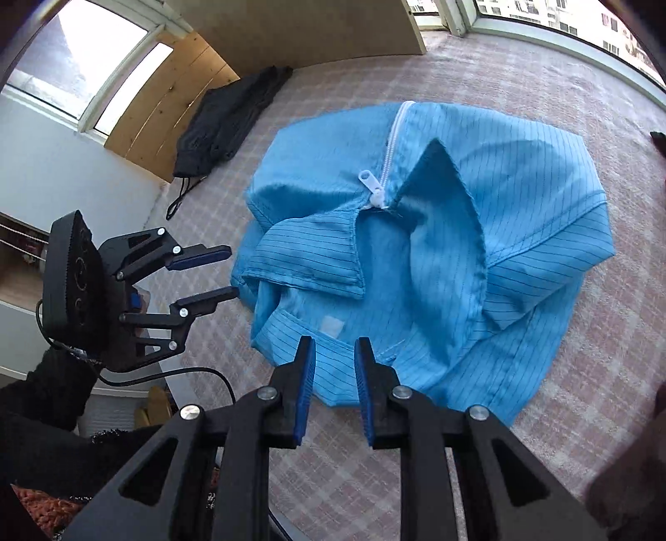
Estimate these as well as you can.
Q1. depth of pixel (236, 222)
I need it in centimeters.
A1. Approx. 30.6 cm

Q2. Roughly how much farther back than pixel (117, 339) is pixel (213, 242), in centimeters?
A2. Approx. 18.6 cm

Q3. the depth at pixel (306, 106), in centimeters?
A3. Approx. 31.7 cm

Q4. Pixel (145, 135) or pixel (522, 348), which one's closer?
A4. Pixel (522, 348)

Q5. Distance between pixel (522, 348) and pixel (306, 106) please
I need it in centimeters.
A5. Approx. 38.7 cm

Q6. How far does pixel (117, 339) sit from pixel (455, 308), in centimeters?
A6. Approx. 23.1 cm

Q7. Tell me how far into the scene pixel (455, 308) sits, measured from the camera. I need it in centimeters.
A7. Approx. 11.7 cm

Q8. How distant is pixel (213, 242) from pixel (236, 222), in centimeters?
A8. Approx. 5.2 cm

